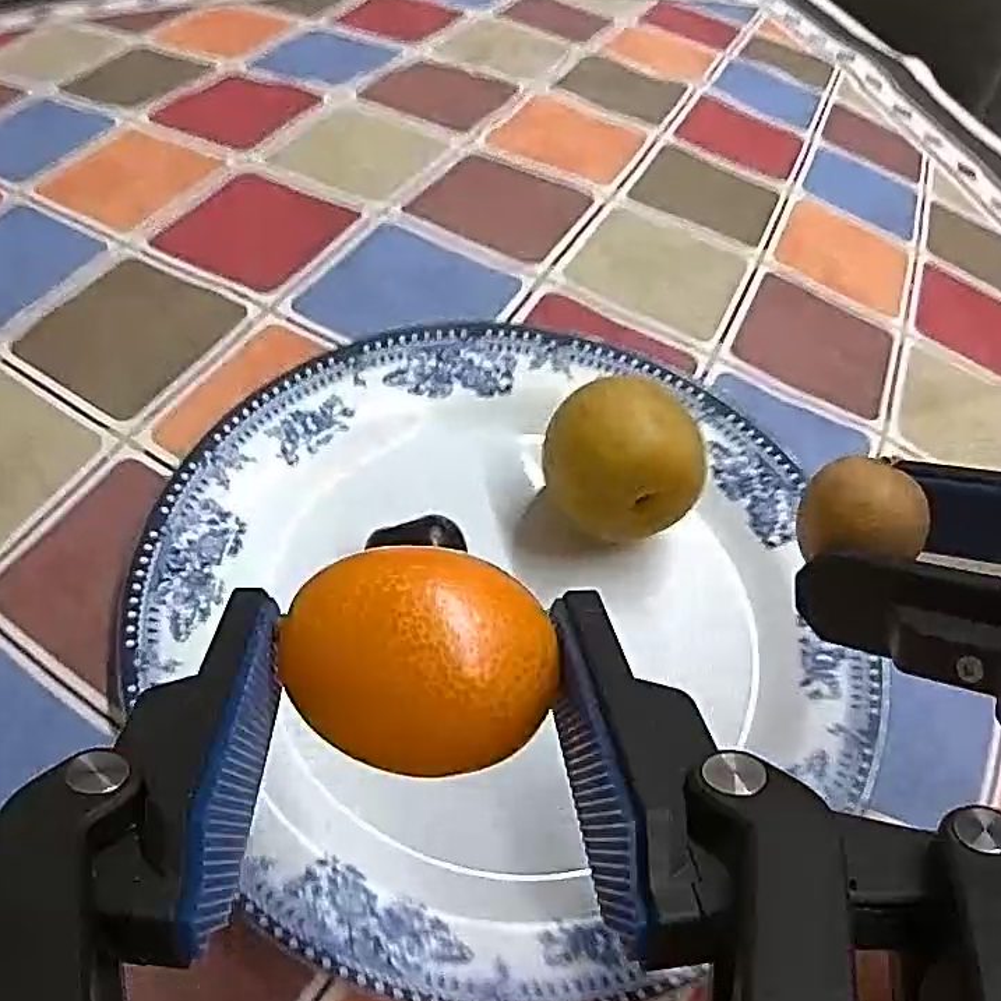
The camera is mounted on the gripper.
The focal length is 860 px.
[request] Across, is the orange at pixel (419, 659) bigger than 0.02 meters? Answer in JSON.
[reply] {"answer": true}
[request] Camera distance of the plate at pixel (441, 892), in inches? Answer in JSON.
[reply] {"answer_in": 7.1}
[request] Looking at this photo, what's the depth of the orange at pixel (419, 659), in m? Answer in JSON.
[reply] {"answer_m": 0.097}
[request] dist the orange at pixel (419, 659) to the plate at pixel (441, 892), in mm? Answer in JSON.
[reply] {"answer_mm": 120}
